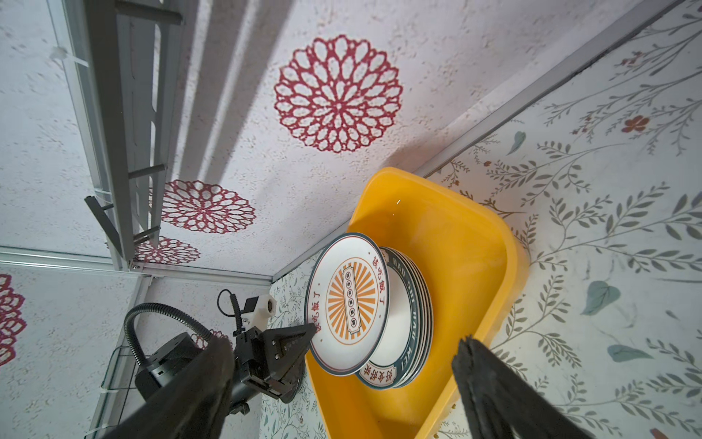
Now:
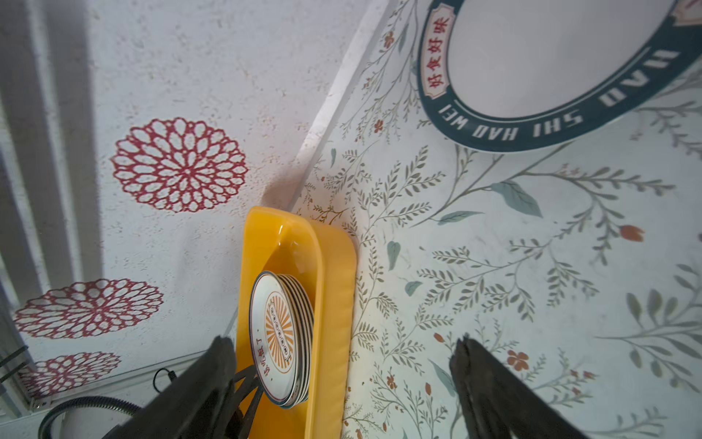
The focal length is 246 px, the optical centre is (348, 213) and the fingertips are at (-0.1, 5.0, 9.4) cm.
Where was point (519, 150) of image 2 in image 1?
out of view
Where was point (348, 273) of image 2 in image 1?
[514, 293]
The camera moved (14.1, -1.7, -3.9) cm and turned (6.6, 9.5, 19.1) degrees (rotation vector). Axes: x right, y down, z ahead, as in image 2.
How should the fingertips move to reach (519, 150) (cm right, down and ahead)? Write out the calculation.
In image 1: out of view, so can't triangulate
Estimated depth ≈ 17.2 cm
Right of the camera ≈ 12.0 cm
Down from the camera ≈ -4.2 cm
From the fingertips = (right, down, depth) − fingertips = (12.0, -4.2, 17.2) − (-0.1, 5.0, 9.4) = (12.1, -9.2, 7.8) cm
If I closed now, would that point be between the fingertips? no
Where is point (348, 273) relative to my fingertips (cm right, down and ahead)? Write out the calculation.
In image 1: (514, 293)
Lens distortion: small
Corrected for the turn = (514, 293) rotated by (-6.6, -9.5, -19.1) degrees = (484, 266)
Parallax in x = 484 − 348 = 136 px
Pixels from centre = 484 − 348 = 136 px
Depth = (focal length × move right − pixels from centre × move ahead) / parallax = (246 × 14.1 − 136 × (-3.9)) / 136 = (3468.6 − (-530.4)) / 136 = 3999 / 136 = 29.4 cm
Right of the camera ≈ 0.0 cm
Down from the camera ≈ 6.7 cm
From the fingertips = (right, down, depth) − fingertips = (0.0, 6.7, 29.4) − (-0.1, 5.0, 9.4) = (0.1, 1.7, 20.0) cm
If I closed now, would that point be between the fingertips? no
